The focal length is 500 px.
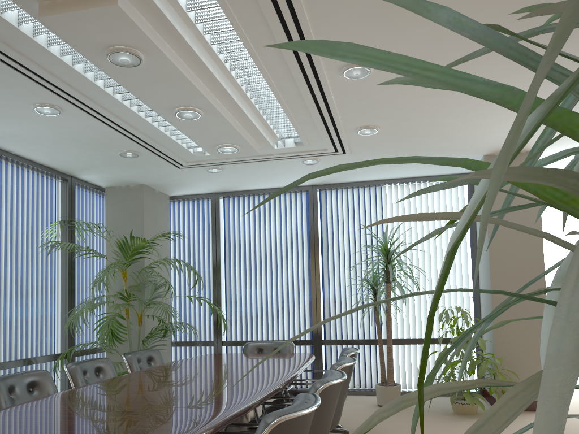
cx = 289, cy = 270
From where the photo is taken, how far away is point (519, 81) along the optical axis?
4.00m

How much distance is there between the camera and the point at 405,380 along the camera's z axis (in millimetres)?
6970

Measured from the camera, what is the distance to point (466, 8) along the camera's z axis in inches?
117

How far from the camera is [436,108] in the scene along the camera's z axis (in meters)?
4.51

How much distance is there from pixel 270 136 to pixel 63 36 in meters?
2.51

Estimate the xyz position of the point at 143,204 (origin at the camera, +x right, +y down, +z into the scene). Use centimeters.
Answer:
(-204, -92, 696)

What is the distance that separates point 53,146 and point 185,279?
308cm

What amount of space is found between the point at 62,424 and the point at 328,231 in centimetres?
536

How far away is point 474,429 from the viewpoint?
28 cm

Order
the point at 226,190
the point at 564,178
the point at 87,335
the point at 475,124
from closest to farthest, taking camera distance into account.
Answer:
the point at 564,178 → the point at 475,124 → the point at 87,335 → the point at 226,190

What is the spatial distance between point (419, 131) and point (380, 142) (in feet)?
1.52

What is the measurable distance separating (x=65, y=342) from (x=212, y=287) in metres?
2.25

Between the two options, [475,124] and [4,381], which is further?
[475,124]

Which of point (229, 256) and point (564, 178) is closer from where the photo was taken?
point (564, 178)

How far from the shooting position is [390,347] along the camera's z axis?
6.19m

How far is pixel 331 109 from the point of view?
443cm

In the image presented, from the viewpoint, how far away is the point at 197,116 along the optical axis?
3.99m

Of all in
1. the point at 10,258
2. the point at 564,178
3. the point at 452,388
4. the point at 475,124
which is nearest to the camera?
the point at 564,178

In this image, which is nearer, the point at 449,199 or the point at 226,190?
the point at 449,199

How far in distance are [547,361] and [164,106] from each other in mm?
4012

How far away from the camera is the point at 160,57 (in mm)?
3092

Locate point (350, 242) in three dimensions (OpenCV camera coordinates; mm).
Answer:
(896, -399, 7278)

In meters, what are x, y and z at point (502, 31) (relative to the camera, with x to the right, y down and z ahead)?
(0.21, -0.23, 0.49)
